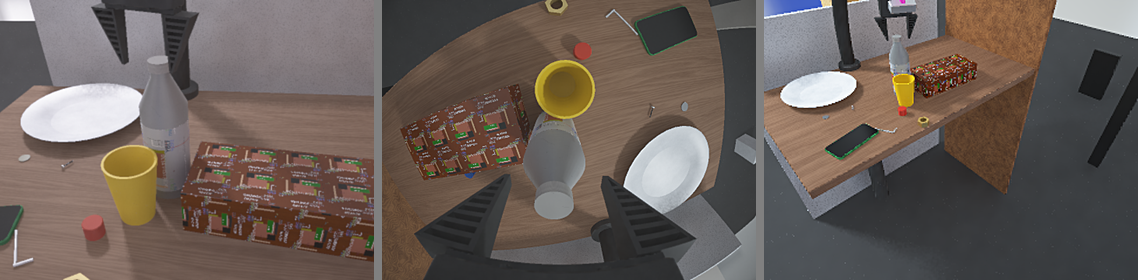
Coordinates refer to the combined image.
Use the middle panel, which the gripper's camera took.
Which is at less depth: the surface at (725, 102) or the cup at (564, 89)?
The cup at (564, 89)
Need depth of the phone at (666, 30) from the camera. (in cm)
24.9 cm
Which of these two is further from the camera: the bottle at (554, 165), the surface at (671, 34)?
The surface at (671, 34)
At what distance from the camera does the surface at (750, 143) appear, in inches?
49.8 in
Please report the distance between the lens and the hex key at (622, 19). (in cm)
24.5 cm
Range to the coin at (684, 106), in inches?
12.4 in
